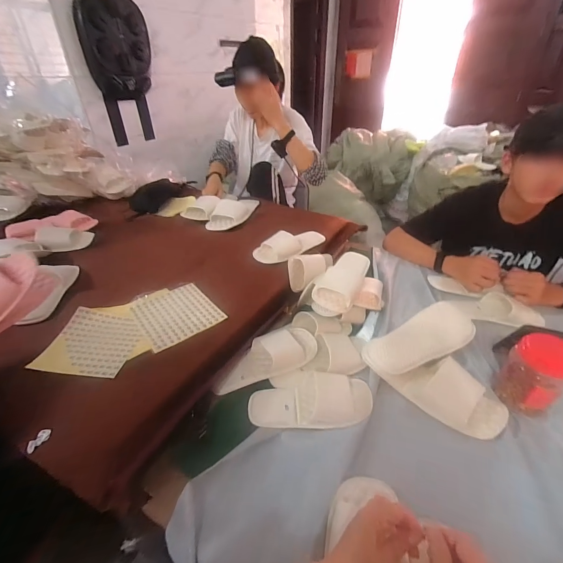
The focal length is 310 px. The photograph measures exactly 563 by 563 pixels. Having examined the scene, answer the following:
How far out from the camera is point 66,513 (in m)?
0.69

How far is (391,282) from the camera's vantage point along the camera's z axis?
885mm

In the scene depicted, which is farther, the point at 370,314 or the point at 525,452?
the point at 370,314

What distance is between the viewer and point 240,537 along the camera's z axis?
1.415 feet

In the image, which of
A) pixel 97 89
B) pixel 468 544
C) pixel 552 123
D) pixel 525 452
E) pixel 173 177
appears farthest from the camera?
pixel 97 89

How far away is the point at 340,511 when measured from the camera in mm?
449

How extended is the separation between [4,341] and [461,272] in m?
1.06

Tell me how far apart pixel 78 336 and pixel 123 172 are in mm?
852

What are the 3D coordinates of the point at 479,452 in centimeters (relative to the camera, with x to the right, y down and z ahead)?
(32.8, 28.3, 51.5)

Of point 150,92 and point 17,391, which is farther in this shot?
point 150,92

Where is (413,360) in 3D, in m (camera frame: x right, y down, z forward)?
(0.276, 0.164, 0.649)

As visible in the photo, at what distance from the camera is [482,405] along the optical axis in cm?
58.2

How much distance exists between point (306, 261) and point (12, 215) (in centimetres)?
100.3

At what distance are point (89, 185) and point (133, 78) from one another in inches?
51.65

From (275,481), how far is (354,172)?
256.0cm

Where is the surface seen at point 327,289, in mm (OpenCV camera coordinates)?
(110, 18, 738)

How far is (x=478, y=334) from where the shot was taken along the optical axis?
75.0 cm

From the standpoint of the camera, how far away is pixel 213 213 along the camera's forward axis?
1043 millimetres

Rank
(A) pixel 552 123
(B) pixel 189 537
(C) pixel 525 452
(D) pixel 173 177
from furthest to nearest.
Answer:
1. (D) pixel 173 177
2. (A) pixel 552 123
3. (C) pixel 525 452
4. (B) pixel 189 537

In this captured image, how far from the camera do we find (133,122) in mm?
2143

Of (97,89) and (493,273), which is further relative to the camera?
(97,89)

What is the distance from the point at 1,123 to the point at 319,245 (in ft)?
3.79

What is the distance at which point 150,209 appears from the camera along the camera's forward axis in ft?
3.67
